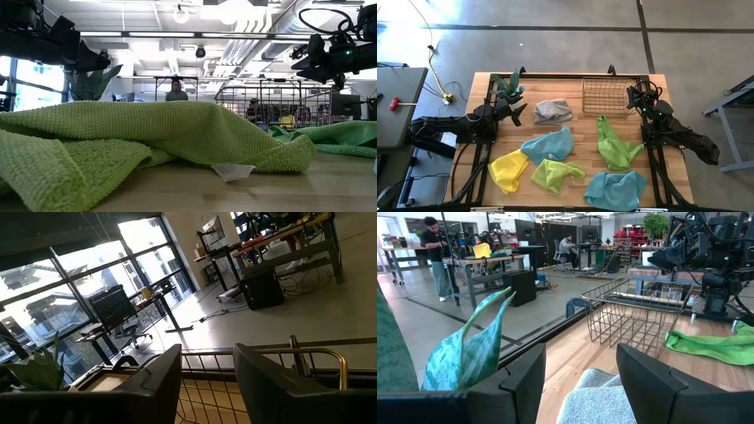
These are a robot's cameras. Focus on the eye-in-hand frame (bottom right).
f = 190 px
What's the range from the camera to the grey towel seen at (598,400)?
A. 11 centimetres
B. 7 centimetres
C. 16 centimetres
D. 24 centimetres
D. 24 centimetres
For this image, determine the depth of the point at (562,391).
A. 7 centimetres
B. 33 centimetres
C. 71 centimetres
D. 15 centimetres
B. 33 centimetres
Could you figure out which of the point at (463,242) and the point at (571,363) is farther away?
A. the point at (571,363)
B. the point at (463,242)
B. the point at (463,242)
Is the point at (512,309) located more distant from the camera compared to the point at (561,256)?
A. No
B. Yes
A. No
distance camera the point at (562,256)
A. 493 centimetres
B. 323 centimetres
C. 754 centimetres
A. 493 centimetres
